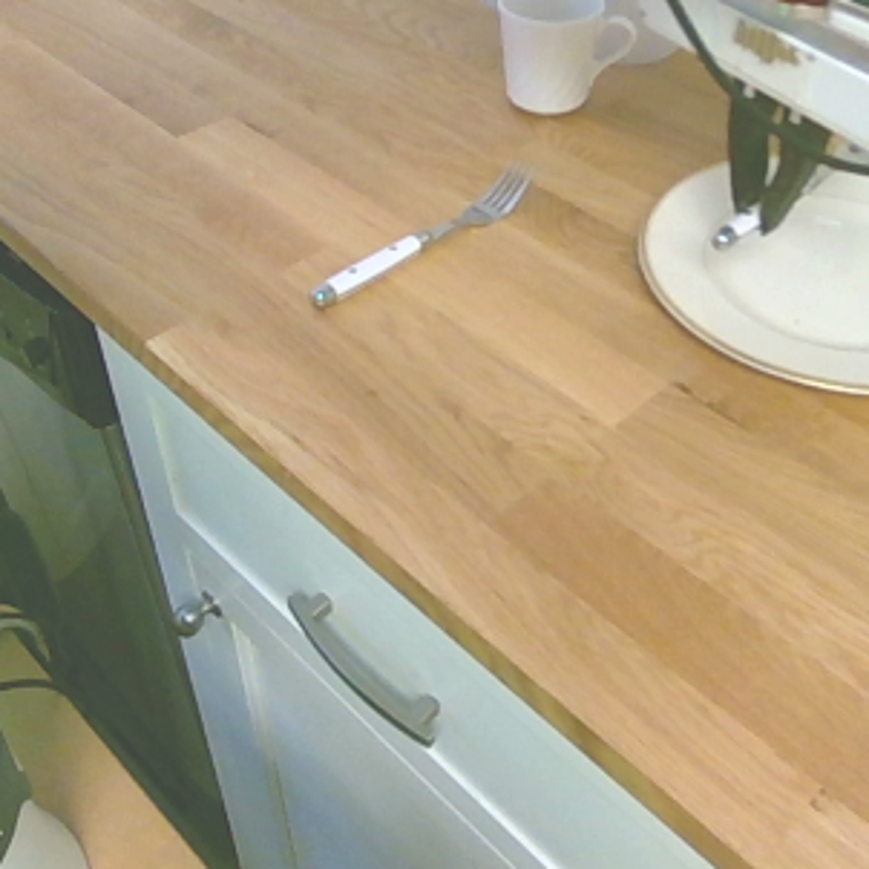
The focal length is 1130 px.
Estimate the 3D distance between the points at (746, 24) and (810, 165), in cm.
9.2
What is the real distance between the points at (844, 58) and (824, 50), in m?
0.012
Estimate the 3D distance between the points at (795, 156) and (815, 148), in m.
0.015
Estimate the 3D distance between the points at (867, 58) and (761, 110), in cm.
8.5
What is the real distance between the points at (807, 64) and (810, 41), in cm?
1.2
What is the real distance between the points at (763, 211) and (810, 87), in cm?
9.8
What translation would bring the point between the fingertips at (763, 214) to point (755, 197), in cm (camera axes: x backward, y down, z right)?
0.7, -0.9, -0.7
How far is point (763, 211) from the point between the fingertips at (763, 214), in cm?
1.8
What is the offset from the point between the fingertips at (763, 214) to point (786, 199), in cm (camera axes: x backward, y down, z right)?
2.6, -0.6, 0.7
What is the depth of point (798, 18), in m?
0.553
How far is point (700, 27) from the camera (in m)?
0.606
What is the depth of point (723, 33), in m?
0.594
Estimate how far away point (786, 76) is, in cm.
57.2
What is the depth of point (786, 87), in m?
0.576
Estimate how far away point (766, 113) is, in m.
0.613
